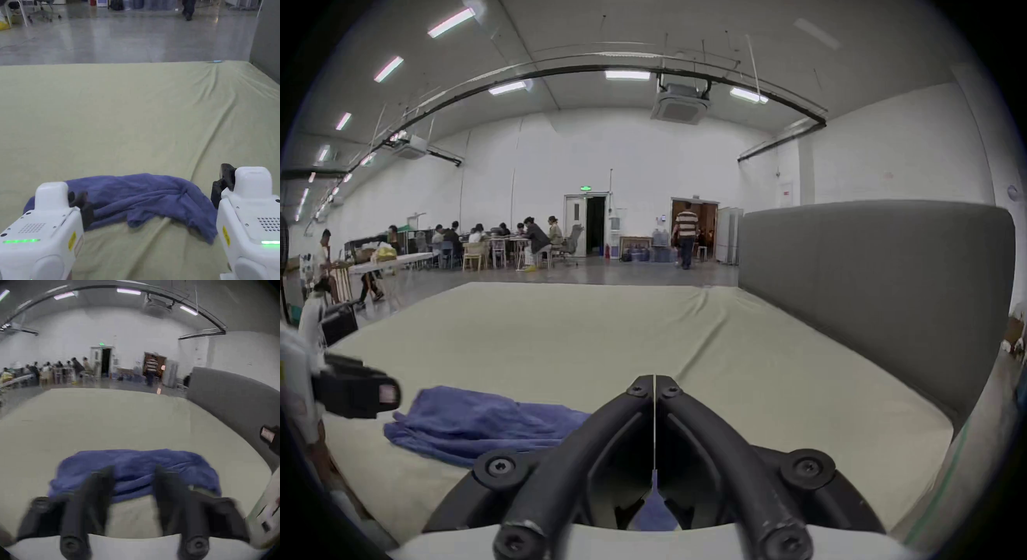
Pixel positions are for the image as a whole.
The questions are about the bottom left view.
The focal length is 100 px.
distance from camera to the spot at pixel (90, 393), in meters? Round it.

I'd say 1.03 meters.

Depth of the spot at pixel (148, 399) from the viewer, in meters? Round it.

1.09 meters or so.

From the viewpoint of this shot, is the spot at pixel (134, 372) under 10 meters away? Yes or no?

Yes

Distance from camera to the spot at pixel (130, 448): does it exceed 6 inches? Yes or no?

Yes

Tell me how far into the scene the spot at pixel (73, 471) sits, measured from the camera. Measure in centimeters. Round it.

Around 23 centimeters.

